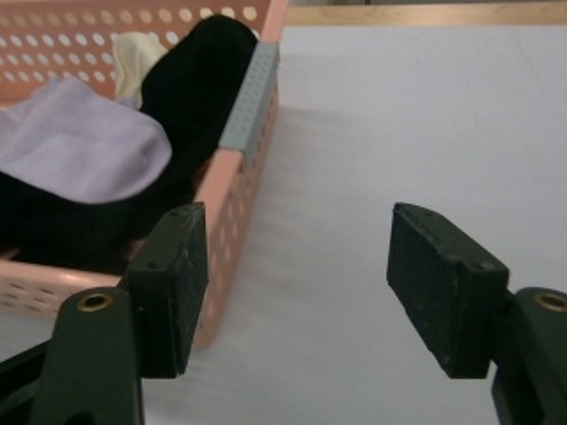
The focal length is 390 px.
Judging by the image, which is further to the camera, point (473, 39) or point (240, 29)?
point (473, 39)

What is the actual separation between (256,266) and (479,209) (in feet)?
0.429

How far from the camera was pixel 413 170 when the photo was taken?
0.804 ft

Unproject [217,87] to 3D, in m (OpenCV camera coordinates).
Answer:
(-0.038, -0.072, 0.219)

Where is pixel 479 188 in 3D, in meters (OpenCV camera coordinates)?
(0.115, -0.014, 0.231)

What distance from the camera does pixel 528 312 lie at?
0.064 metres

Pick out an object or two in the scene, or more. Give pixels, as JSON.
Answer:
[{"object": "basket", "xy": [243, 188]}]

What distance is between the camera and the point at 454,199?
229 millimetres

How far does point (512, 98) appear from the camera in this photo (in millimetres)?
275

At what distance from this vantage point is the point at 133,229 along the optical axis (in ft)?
0.693

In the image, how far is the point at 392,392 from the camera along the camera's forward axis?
171 mm

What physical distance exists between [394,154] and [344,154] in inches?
1.26

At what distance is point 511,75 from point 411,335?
8.64 inches

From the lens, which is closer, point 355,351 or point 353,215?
point 355,351

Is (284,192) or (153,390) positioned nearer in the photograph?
(153,390)

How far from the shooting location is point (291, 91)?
0.309 metres

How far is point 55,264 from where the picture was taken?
0.705 feet

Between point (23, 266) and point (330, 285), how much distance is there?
140 mm
